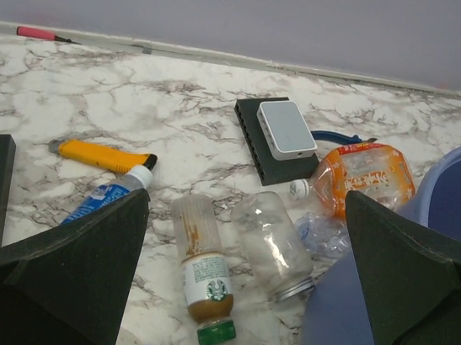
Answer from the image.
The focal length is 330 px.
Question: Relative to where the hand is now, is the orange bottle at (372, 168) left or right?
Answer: right

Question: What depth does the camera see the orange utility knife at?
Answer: 0.444 m

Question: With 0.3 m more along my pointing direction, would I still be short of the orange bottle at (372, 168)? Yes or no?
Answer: no

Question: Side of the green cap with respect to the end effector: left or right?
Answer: left

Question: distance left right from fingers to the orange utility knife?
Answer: 0.206 m to the left

